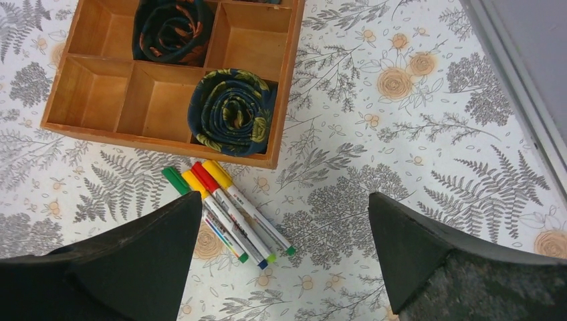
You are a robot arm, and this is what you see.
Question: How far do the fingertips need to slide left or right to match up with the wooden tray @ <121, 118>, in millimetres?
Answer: left: 177 millimeters

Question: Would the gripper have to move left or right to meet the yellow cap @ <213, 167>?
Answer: left

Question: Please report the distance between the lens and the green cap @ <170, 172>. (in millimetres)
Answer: 333 millimeters

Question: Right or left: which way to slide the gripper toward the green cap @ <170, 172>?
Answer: left

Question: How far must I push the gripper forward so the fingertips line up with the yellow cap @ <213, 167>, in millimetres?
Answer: 124 millimeters

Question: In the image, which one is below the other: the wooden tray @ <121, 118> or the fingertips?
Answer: the fingertips

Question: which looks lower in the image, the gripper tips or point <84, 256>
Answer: point <84, 256>

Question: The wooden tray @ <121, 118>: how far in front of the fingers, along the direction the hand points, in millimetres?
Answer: 152 millimeters

